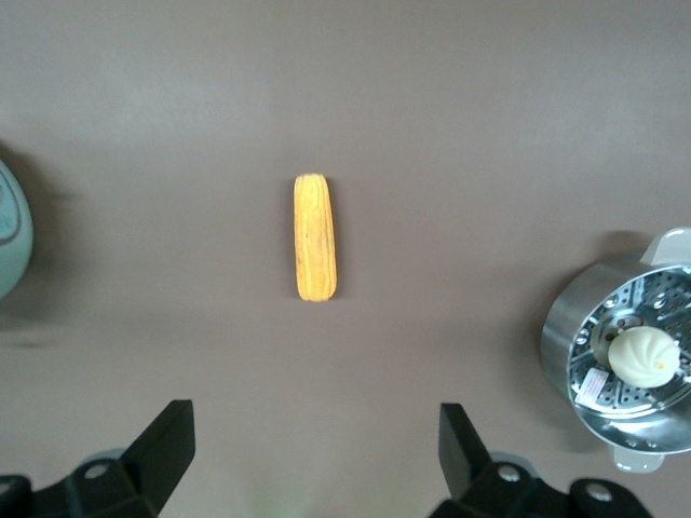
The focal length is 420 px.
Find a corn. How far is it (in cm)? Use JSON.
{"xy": [313, 239], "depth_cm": 49.5}
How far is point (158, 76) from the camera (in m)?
0.500
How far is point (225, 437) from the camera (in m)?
0.610
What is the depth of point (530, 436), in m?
0.595
